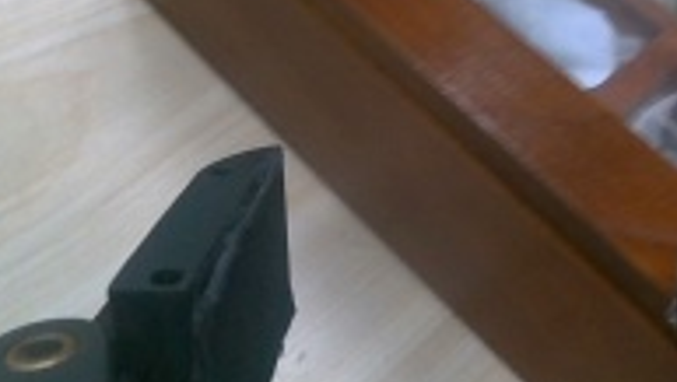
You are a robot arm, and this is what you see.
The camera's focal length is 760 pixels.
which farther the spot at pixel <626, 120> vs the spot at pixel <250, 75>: the spot at pixel <250, 75>
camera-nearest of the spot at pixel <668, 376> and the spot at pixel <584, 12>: the spot at pixel <668, 376>
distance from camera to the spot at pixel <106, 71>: 20 centimetres
